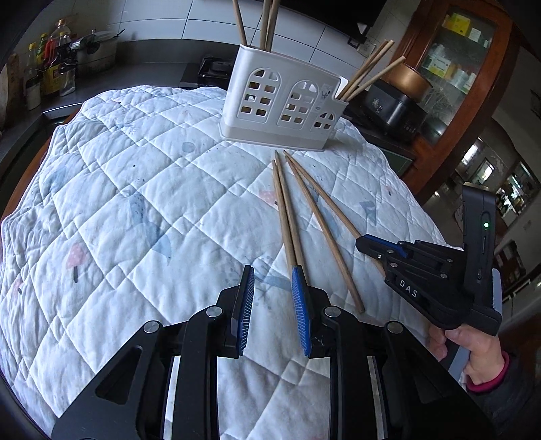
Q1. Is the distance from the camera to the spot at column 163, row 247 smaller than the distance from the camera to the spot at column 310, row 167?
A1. Yes

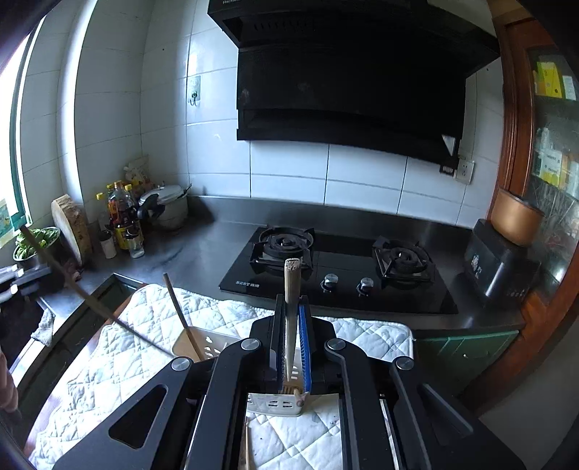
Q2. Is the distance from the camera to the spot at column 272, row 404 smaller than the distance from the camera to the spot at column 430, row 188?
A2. Yes

